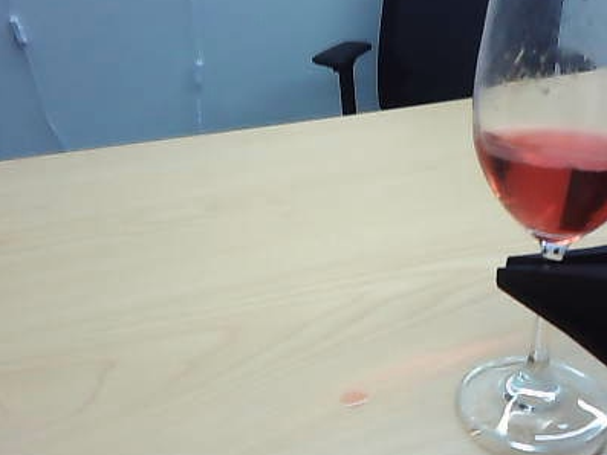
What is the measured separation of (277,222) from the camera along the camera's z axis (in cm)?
54.6

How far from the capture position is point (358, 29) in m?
2.00

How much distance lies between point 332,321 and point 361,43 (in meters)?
1.50

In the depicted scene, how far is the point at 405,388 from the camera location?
0.36m

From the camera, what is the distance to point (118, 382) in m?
0.37

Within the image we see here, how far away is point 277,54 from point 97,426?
1.69 meters

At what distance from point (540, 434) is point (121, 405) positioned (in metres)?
0.21

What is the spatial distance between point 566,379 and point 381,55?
161.9 cm

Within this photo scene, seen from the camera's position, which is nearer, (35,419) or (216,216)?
(35,419)

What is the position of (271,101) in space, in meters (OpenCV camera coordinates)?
(-0.087, -0.348, 1.974)

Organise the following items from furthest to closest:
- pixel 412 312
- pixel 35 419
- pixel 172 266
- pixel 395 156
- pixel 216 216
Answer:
pixel 395 156
pixel 216 216
pixel 172 266
pixel 412 312
pixel 35 419

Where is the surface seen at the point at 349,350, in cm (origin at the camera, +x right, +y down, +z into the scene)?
(2.6, 7.0, 38.9)

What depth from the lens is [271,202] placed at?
1.918 feet

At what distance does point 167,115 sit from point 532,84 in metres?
1.70

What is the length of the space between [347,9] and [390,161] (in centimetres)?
140.8

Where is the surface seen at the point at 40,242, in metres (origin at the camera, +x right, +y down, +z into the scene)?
(-0.191, 0.012, 0.525)

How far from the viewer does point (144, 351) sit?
15.57 inches

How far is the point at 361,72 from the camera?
2.01 metres

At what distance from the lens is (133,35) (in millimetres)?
1784

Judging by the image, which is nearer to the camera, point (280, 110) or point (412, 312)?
point (412, 312)

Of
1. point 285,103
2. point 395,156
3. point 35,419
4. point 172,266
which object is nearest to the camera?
point 35,419

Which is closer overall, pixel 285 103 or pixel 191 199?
pixel 191 199

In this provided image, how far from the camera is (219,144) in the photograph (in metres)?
0.72
